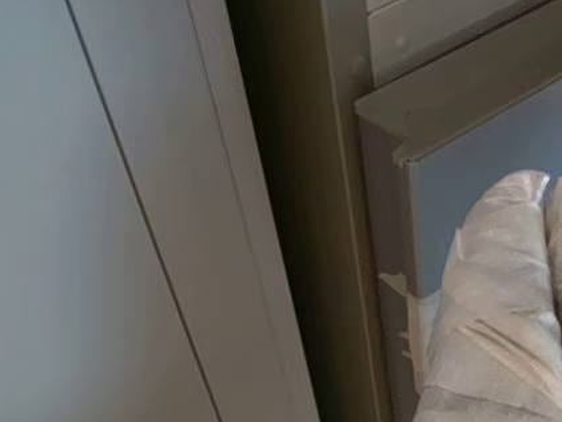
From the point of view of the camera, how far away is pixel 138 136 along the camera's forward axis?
42.4 cm

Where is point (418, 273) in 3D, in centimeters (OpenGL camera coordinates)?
(7.3, -3.3, -46.1)

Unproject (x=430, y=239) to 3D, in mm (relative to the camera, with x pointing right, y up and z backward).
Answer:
(77, -15, -451)

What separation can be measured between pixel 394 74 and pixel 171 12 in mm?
126

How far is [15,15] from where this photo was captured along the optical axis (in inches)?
14.30

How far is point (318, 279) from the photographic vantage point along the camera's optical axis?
560mm

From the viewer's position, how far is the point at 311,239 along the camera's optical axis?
0.54 m

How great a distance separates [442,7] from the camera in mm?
472

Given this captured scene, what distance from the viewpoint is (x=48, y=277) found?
43.5cm

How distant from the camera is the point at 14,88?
14.90 inches

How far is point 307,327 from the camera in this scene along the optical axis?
611 millimetres

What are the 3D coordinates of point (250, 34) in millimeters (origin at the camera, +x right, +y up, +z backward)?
(-14, 91, -466)

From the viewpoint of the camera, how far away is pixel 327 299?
1.849 feet

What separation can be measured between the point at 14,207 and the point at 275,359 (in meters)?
0.22

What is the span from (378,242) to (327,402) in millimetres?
215
